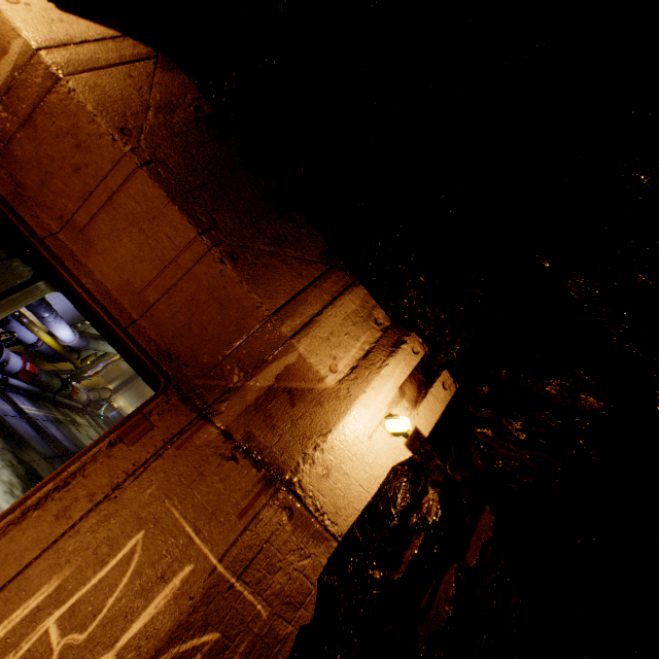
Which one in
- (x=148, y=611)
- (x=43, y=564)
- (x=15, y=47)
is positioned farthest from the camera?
(x=15, y=47)

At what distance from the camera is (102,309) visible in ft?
8.29

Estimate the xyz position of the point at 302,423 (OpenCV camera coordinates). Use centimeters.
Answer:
(-19, 65, 228)

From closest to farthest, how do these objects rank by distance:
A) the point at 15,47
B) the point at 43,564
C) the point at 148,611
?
the point at 148,611
the point at 43,564
the point at 15,47

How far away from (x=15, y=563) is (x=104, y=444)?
2.25ft

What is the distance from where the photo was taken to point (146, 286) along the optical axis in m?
2.46

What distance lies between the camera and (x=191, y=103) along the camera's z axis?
8.59ft

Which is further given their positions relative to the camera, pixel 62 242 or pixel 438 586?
pixel 62 242

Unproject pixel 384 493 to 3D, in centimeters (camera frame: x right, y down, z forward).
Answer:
(37, 111, 222)

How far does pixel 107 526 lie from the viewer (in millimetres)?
1909

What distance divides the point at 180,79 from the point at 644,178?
10.3ft

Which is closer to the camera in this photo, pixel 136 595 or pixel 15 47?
pixel 136 595

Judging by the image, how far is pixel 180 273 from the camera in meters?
2.42

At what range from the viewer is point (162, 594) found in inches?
66.3

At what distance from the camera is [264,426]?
2283 mm

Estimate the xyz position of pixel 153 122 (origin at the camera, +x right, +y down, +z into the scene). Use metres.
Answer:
(-1.30, -1.53, 2.44)

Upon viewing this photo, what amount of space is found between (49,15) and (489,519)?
4703 mm

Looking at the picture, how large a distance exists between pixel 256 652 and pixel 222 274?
87.4 inches

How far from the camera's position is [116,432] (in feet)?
7.42

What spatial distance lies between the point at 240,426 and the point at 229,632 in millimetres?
1069

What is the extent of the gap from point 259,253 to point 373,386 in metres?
1.32

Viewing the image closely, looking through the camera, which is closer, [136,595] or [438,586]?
[136,595]

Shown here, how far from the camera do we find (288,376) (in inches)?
98.0
